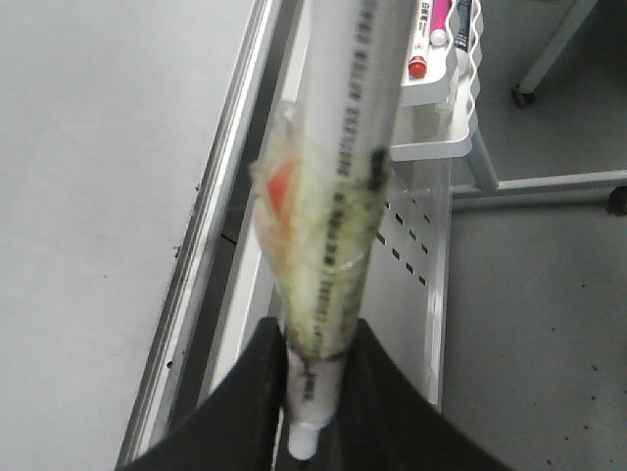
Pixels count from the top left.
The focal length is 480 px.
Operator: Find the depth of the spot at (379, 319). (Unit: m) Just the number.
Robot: 0.449
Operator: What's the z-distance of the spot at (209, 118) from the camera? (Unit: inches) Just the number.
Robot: 10.0
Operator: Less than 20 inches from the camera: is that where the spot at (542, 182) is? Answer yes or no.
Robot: no
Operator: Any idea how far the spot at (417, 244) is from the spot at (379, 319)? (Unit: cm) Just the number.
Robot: 13.8
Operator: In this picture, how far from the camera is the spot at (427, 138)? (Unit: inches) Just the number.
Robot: 18.4
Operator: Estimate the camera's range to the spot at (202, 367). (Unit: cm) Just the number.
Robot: 24.4
